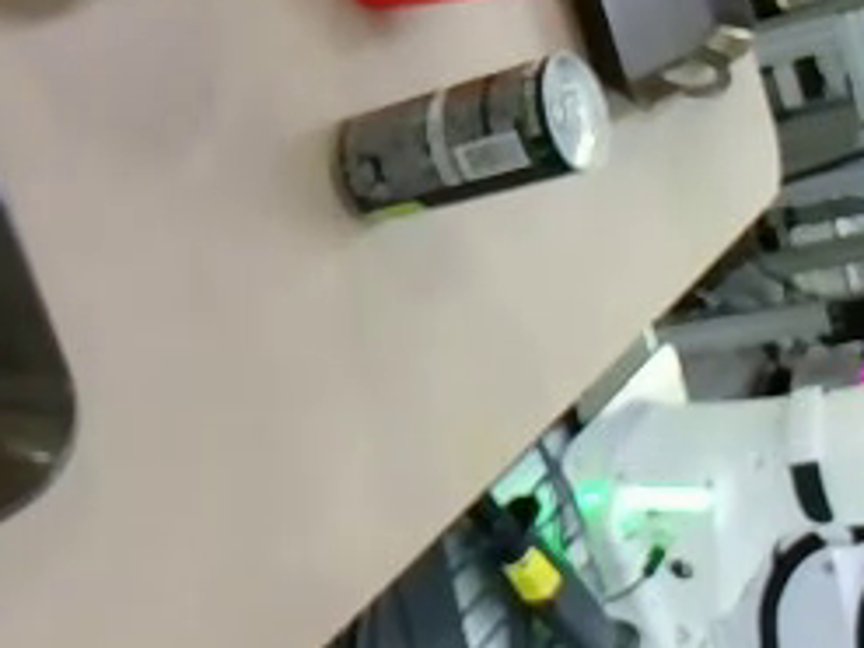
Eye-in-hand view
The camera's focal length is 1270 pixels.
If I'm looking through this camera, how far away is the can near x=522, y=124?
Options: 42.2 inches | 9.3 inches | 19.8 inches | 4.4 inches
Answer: 19.8 inches
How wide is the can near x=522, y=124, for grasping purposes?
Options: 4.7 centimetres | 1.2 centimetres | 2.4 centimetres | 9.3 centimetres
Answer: 4.7 centimetres
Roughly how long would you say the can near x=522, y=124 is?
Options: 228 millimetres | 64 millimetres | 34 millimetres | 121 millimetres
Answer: 121 millimetres
